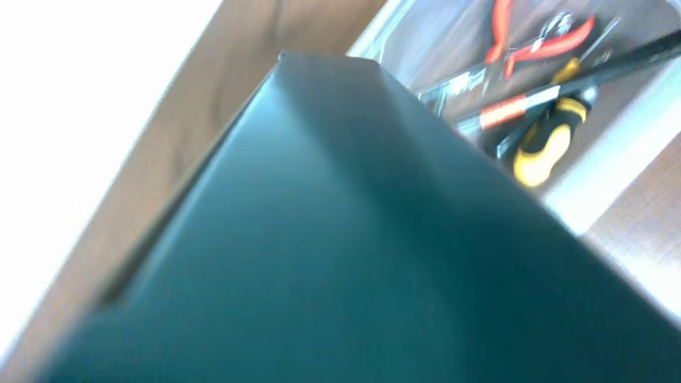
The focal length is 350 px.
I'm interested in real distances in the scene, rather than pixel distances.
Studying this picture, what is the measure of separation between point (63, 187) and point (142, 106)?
0.450 feet

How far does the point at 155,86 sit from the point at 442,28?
0.346 metres

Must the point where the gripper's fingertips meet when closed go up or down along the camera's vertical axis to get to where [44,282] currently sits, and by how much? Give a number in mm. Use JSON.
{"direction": "down", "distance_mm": 98}

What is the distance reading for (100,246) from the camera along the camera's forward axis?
18.46 inches

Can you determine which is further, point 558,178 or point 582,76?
point 558,178

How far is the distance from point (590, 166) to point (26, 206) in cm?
59.0

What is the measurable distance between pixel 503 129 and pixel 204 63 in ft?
1.164

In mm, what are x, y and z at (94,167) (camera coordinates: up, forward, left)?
(31, 436, 317)

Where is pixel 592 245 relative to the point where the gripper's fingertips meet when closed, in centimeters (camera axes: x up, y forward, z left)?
(-0.9, 18.0, -20.1)

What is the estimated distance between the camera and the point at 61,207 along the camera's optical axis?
438 millimetres

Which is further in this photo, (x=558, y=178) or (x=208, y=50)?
(x=208, y=50)

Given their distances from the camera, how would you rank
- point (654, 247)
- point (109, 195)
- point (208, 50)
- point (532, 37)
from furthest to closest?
point (109, 195) > point (208, 50) > point (532, 37) > point (654, 247)

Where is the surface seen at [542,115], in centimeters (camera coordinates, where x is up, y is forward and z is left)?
(6.3, 28.1, -16.3)

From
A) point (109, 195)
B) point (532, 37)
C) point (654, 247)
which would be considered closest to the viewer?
point (654, 247)

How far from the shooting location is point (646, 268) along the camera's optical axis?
262 mm

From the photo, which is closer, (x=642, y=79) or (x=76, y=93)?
(x=642, y=79)

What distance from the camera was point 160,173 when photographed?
440mm

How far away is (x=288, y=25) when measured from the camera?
391 millimetres

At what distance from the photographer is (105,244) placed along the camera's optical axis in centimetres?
46.6

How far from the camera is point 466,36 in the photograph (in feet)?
1.052

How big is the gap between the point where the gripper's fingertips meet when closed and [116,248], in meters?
0.474

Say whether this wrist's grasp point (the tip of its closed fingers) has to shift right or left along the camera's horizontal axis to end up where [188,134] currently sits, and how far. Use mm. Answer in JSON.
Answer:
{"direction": "left", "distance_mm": 191}

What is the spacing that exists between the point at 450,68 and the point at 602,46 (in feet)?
0.397

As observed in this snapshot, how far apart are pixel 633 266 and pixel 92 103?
54.0 cm

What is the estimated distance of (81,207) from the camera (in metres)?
0.461

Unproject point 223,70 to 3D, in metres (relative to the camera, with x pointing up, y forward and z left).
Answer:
(0.147, 0.418, 0.144)

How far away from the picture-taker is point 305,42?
382mm
